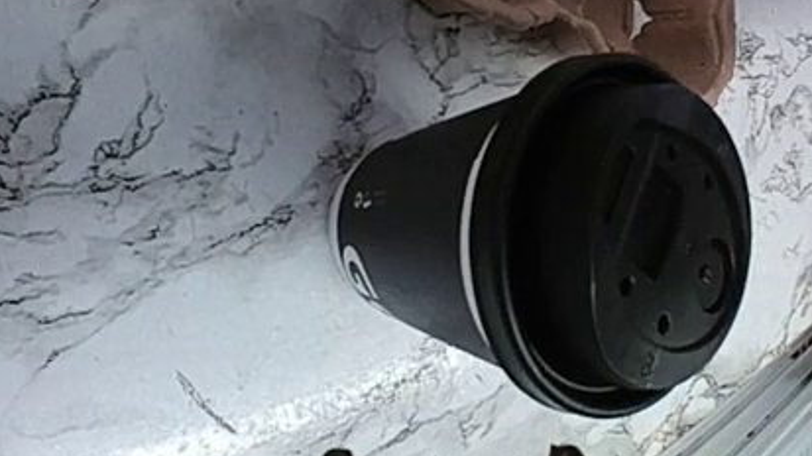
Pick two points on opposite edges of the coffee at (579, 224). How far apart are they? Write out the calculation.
Real span ≈ 10.0 cm
Edges: (418, 130), (734, 316)
Span in the image = √((734 - 418)² + (316 - 130)²) = 367 px
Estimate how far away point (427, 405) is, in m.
0.24
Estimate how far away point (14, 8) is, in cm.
17.1
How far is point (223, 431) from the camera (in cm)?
19.5
